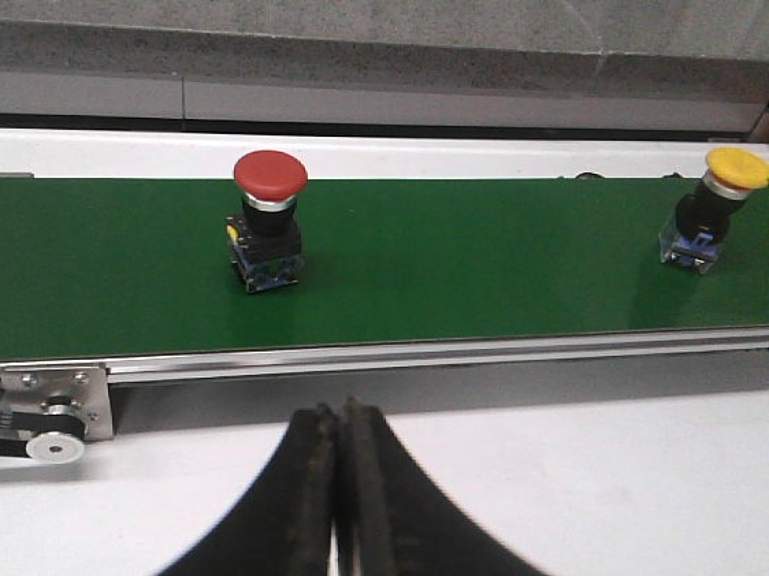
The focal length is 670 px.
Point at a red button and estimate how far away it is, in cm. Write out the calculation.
Position in the image: (271, 177)
Edge pixels: (234, 176), (307, 176)
Apparent size = 307 - 234 = 73 px
Real size ≈ 3.7 cm
Depth = focal length × real size / apparent size = 670 × 3.7 / 73 = 34.0 cm
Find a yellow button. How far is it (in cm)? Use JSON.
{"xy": [734, 164], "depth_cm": 39.4}
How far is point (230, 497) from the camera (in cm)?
37.3
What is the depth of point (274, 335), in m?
0.365
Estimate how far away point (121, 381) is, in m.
0.353
